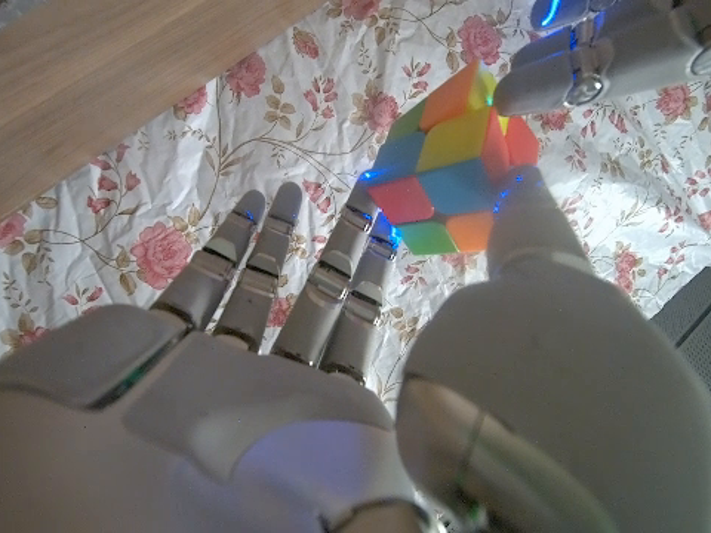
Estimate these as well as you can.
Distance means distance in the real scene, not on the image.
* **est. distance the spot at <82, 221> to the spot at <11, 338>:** 17 centimetres.
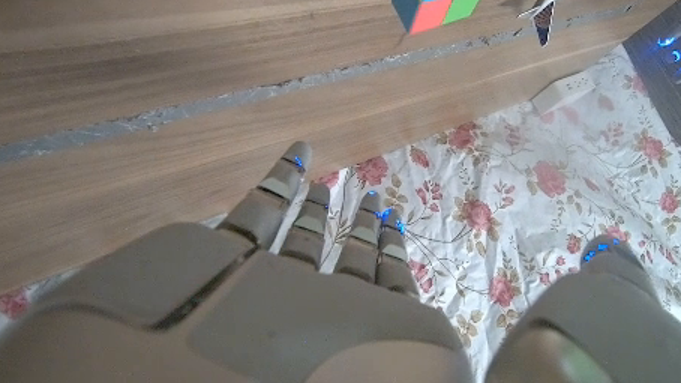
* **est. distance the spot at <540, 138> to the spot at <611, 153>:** 22 centimetres.
